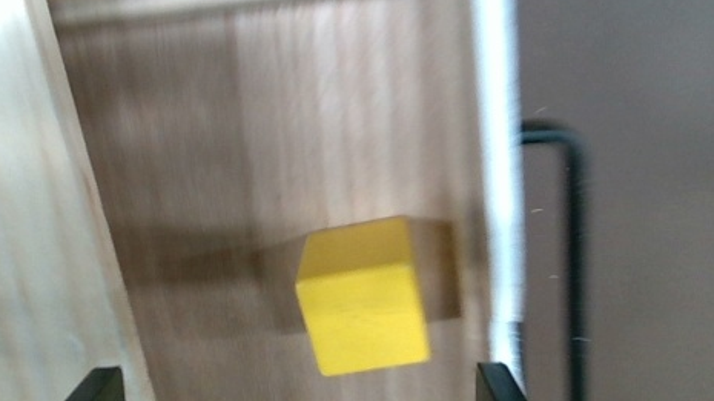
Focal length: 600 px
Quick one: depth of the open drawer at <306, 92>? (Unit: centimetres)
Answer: ~26.6cm.
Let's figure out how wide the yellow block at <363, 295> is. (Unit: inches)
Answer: ~2.0in.
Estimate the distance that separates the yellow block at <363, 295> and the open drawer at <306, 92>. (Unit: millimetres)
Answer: ~92mm.
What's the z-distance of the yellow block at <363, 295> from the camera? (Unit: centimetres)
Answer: ~24.9cm.
